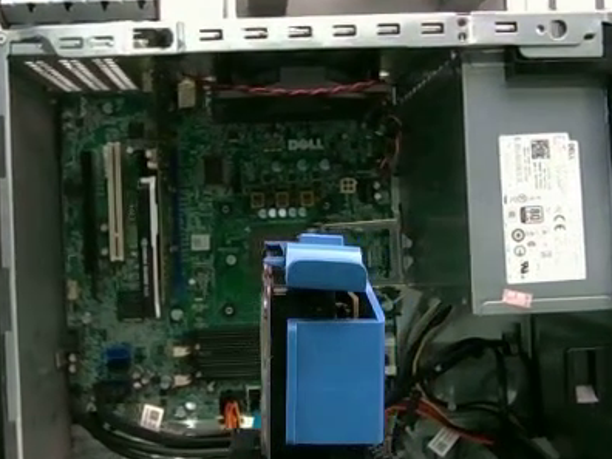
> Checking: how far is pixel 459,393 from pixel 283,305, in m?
Straight-line distance, pixel 459,393 to pixel 283,305: 0.382 meters.
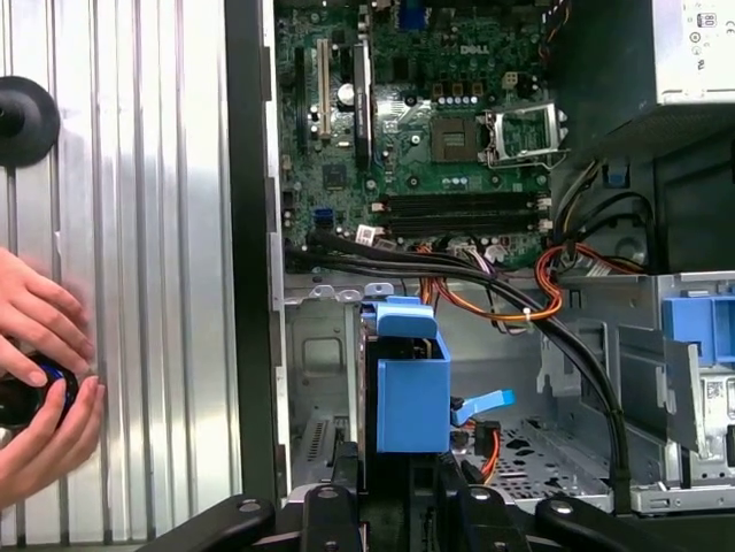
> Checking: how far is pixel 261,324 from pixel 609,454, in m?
Straight-line distance, pixel 261,324 to pixel 609,454: 0.276 meters.
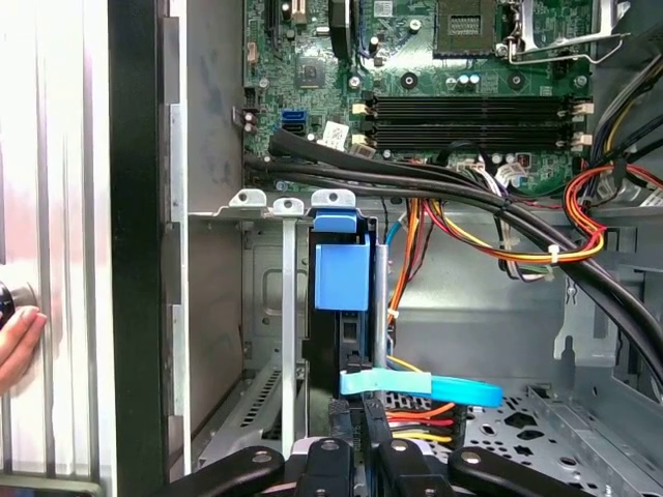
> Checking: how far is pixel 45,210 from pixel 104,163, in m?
Straight-line distance, pixel 45,210 to pixel 104,163: 0.066 meters.
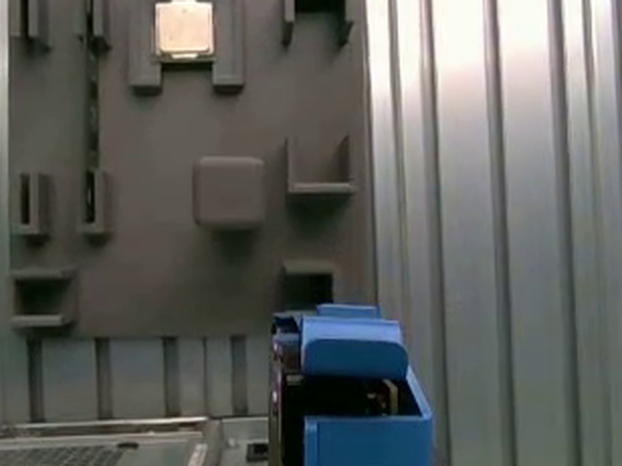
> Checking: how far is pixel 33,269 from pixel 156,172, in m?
Straight-line distance, pixel 33,269 to pixel 156,172: 0.090 meters.
